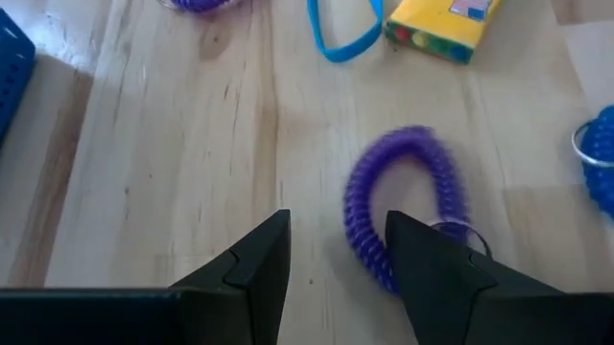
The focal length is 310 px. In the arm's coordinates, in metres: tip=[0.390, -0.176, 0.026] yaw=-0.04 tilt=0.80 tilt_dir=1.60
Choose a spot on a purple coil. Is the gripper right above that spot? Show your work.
Purple coil: at (410, 140)
Spot straight below the gripper: (337, 233)
Offset right in the picture ≈ 0.029 m
Offset up in the picture ≈ 0.033 m
Picture right, in the arm's axes = (cos(yaw), sin(yaw)) = (cos(-0.04), sin(-0.04)) = (0.999, -0.040)
Picture up, in the arm's axes = (-sin(yaw), cos(yaw)) = (0.040, 0.999)
Move = offset right × picture right + offset up × picture up = 0.029 × (0.999, -0.040) + 0.033 × (0.040, 0.999) = (0.030, 0.032) m
New position = tip + move = (0.390, -0.176) + (0.030, 0.032) = (0.420, -0.144) m
Length of the move = √(0.030² + 0.032²) = 0.044 m
Lined up (within 0.02 m)? 0.044 ≥ 0.02, so no
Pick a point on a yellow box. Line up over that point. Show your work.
Yellow box: at (436, 25)
Spot straight below the gripper: (337, 233)
Offset right in the picture ≈ 0.042 m
Offset up in the picture ≈ 0.077 m
Picture right, in the arm's axes = (cos(yaw), sin(yaw)) = (cos(-0.04), sin(-0.04)) = (0.999, -0.040)
Picture up, in the arm's axes = (-sin(yaw), cos(yaw)) = (0.040, 0.999)
Move = offset right × picture right + offset up × picture up = 0.042 × (0.999, -0.040) + 0.077 × (0.040, 0.999) = (0.045, 0.075) m
New position = tip + move = (0.390, -0.176) + (0.045, 0.075) = (0.435, -0.101) m
Length of the move = √(0.045² + 0.075²) = 0.087 m
Already lined up (within 0.02 m)? 0.087 ≥ 0.02, so no
